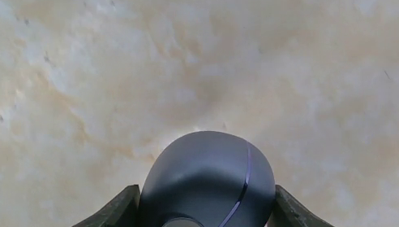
Question: Which is farther out, the purple charging case at (213, 176) or the surface at (161, 135)? Use a full sentence.
Answer: Of the purple charging case at (213, 176) and the surface at (161, 135), the one farther from the camera is the surface at (161, 135).

Question: Which is farther out, the surface at (272, 193) or the surface at (361, 211)? Use a full sentence.
Answer: Of the surface at (272, 193) and the surface at (361, 211), the one farther from the camera is the surface at (361, 211).

Question: Which is farther out, the surface at (263, 212) or the surface at (223, 110)? Use a full sentence.
Answer: Of the surface at (263, 212) and the surface at (223, 110), the one farther from the camera is the surface at (223, 110).

Question: From the camera, how far is the surface at (318, 84) (centimetres)? Use a full sentence.
Answer: The camera sees the surface at (318, 84) at a depth of 23.4 cm.

Question: Find the distance between the surface at (369, 102) and the camera. In centimetres, please. Use a full sentence.
Answer: From the viewpoint of this photo, the surface at (369, 102) is 24.2 cm away.

Question: Distance from the purple charging case at (213, 176) to the surface at (223, 110) (centimetres)? Use a full sentence.
Answer: The distance of the surface at (223, 110) from the purple charging case at (213, 176) is about 12.0 cm.

